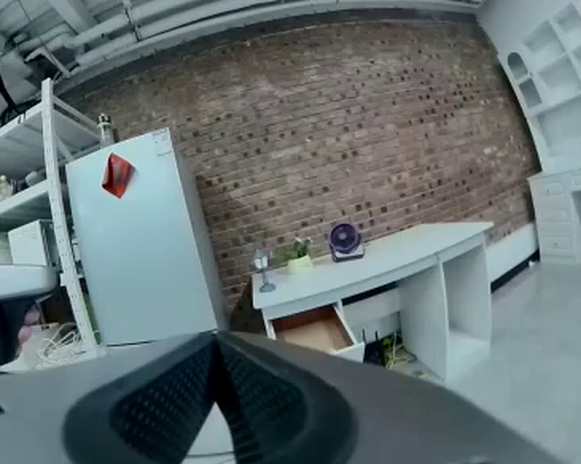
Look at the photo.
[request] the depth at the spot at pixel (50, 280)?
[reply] Approximately 14.6 centimeters.
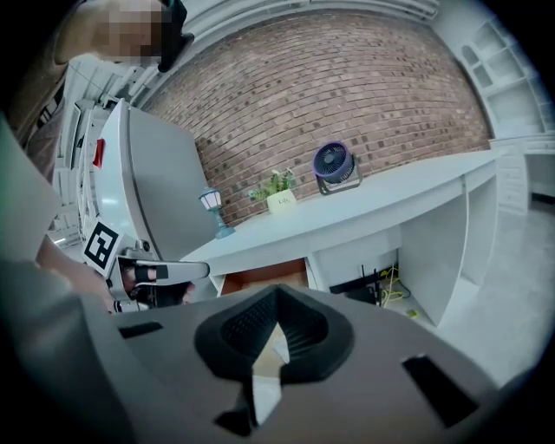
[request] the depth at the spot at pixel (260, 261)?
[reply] Approximately 32.0 centimeters.
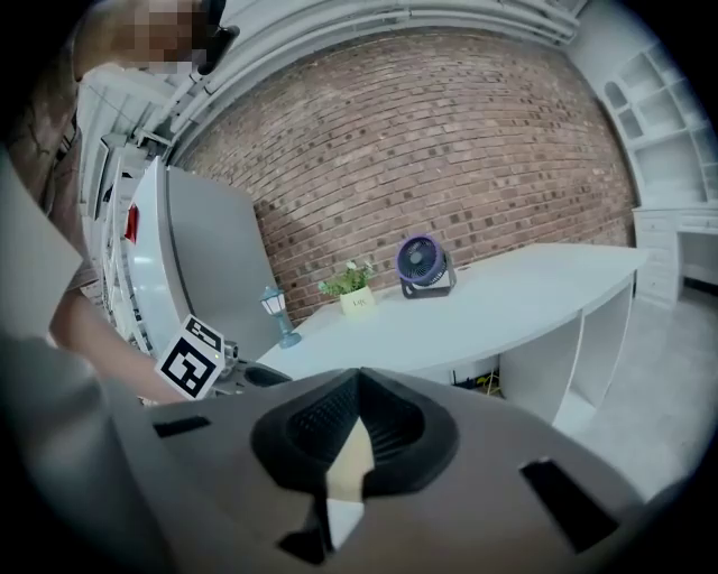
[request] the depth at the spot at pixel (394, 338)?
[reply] Approximately 35.9 centimeters.
